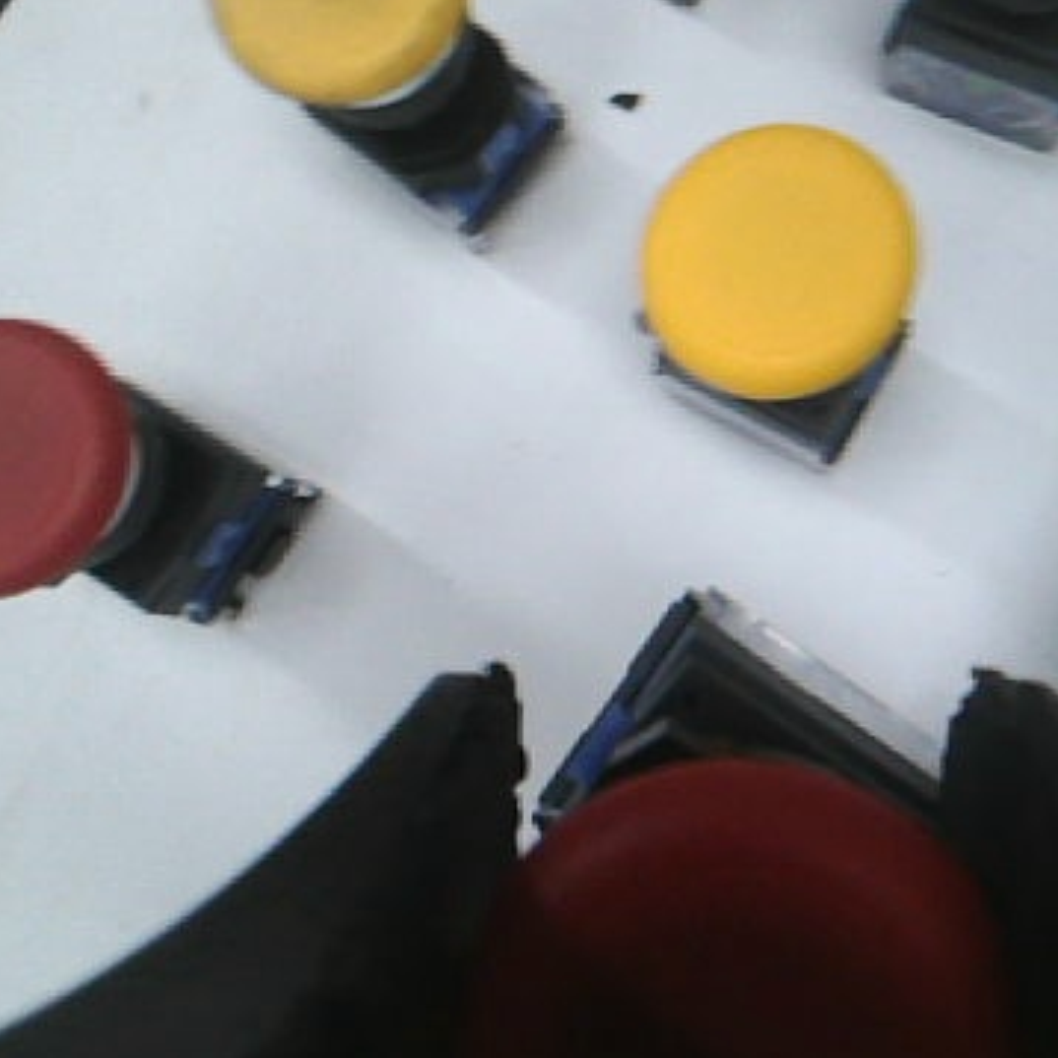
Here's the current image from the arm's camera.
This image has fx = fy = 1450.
Vertical direction of the red button located at 737,985 from the yellow button located at 778,267 in the frame: down
the depth move for the red button located at 737,985 to reach the yellow button located at 778,267, relative to the camera, is farther
For it to be horizontally centred in the picture, the red button located at 737,985 would have to travel to the left.
